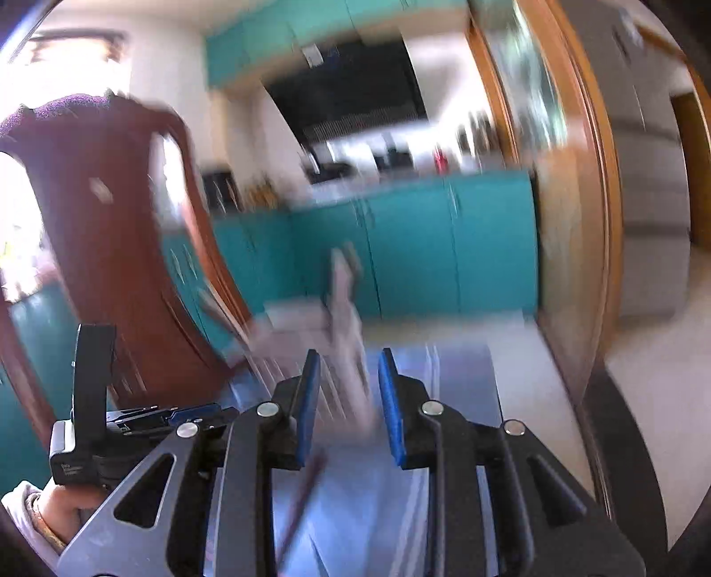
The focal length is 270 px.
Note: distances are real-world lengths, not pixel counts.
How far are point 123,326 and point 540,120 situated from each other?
136.1cm

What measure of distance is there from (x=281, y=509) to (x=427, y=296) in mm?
1223

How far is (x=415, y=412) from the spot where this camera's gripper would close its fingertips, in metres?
0.05

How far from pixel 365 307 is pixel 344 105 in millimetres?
1235

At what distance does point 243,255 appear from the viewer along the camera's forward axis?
1102 mm

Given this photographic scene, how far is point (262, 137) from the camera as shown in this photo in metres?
1.80

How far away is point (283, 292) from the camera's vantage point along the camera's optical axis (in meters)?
1.35

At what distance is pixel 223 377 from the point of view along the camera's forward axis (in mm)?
378

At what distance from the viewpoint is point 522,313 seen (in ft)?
3.91

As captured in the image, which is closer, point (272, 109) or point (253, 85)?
point (253, 85)

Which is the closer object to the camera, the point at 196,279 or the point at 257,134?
the point at 196,279

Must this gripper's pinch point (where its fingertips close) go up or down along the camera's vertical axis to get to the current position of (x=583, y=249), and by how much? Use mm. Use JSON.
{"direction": "up", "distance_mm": 161}

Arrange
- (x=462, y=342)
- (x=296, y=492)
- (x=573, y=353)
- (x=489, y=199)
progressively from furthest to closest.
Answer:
(x=462, y=342) > (x=489, y=199) > (x=573, y=353) > (x=296, y=492)

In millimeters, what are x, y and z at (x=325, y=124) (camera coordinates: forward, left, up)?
(1529, 174, 1064)

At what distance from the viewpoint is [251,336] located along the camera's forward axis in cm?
33.7

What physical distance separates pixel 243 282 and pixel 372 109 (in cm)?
125.7

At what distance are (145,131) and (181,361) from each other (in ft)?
1.26

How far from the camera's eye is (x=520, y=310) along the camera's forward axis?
3.912ft

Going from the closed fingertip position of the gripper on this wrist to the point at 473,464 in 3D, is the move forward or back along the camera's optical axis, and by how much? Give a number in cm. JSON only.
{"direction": "back", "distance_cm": 7.7}

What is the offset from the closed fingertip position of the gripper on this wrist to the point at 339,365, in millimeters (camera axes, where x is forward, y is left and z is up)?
(156, 14, -46)

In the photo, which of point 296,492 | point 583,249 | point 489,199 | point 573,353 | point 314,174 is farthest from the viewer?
point 314,174

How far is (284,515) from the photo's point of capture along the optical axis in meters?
0.21

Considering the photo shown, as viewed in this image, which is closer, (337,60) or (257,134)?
(337,60)

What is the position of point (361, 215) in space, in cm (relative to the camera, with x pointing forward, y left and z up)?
(129.7, -4.8, 35.7)

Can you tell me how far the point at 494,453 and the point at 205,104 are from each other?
6.958 ft

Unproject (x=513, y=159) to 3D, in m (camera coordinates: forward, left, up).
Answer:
(1.288, -0.964, 0.772)

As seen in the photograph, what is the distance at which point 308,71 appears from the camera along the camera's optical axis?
121.0 cm
